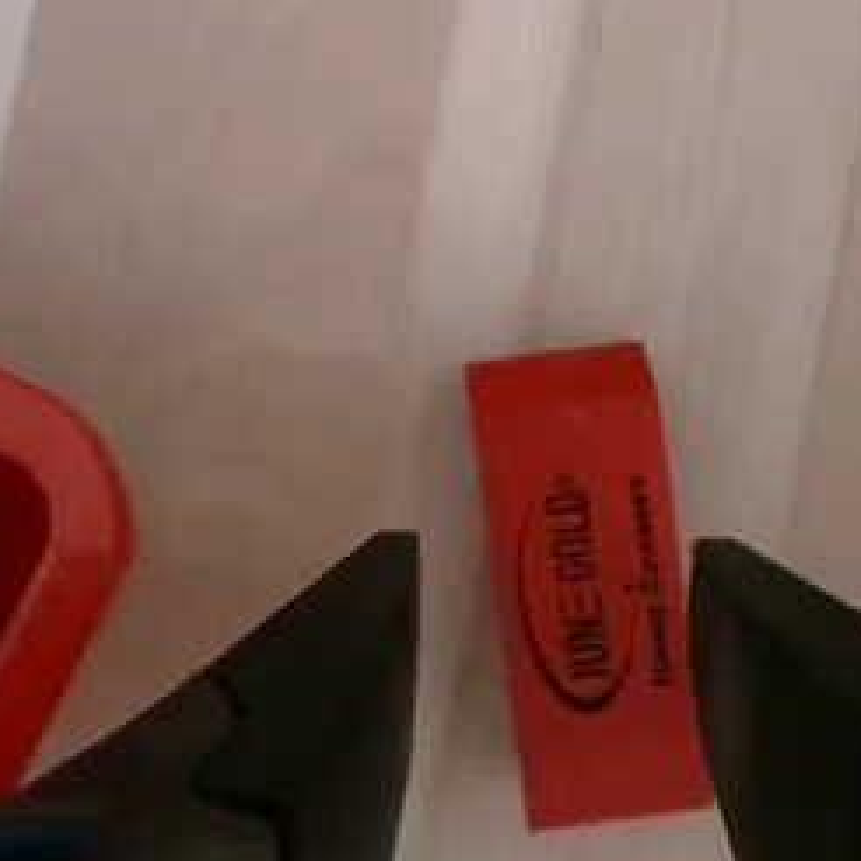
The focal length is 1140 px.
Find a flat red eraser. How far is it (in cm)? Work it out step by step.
Pixel: (589, 579)
Opposite edges: (556, 352), (619, 817)
Size in pixels = √((619 − 556)² + (817 − 352)²) = 469 px
Physical size ≈ 4.9 cm
Distance from the camera = focal length × physical size ÷ size in pixels = 1140 × 4.9 ÷ 469 = 11.9 cm
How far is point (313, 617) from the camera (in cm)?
8.4
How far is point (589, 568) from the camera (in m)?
0.120
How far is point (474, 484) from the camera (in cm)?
12.7
